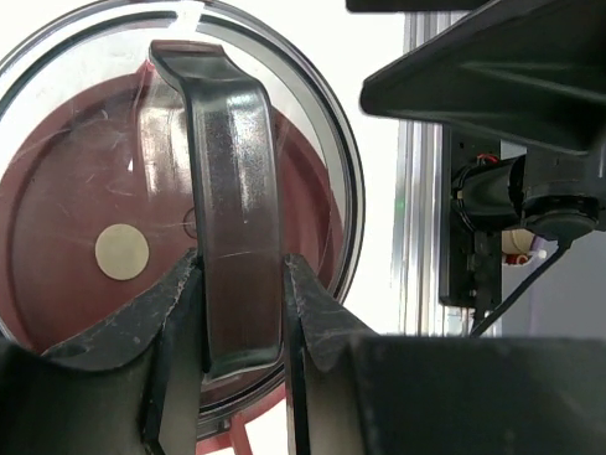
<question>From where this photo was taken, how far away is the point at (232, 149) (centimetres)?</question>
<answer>The point at (232, 149) sits about 12.4 cm away.</answer>
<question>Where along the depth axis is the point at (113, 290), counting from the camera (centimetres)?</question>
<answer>It's about 18.0 cm away.</answer>
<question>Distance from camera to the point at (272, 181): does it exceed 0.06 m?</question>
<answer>Yes</answer>
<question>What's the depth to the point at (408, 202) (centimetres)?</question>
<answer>Somewhere near 43.8 cm.</answer>
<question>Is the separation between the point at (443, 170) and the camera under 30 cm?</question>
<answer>No</answer>
